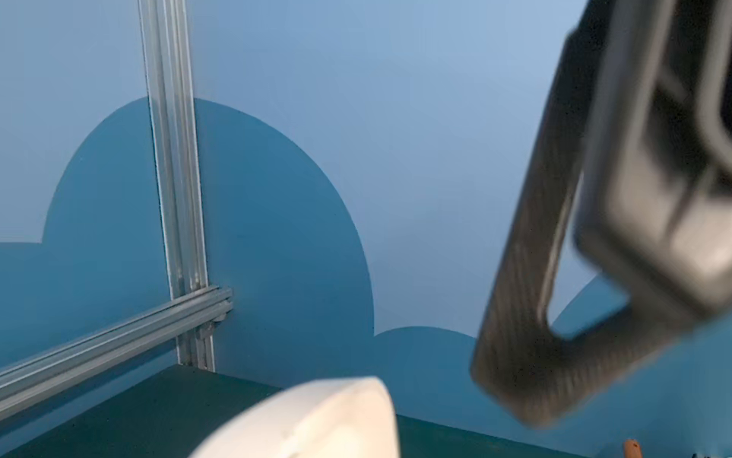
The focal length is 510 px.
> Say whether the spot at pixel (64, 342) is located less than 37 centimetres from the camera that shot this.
nope
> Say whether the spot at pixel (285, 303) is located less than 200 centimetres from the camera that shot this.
yep
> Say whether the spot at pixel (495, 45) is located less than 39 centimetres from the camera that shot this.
nope
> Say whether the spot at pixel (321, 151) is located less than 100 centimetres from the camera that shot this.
yep
